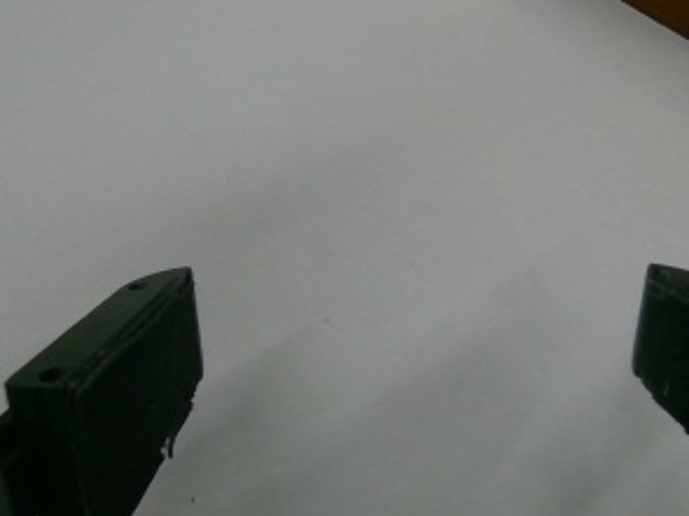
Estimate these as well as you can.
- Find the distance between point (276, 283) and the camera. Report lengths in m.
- About 0.132m from the camera.
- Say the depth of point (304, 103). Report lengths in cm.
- 16.9cm.
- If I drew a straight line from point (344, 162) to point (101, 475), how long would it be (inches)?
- The distance is about 4.4in.
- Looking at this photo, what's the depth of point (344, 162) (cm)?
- About 15.5cm from the camera.
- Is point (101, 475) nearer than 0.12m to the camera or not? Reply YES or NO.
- YES
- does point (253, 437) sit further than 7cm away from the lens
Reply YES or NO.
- YES
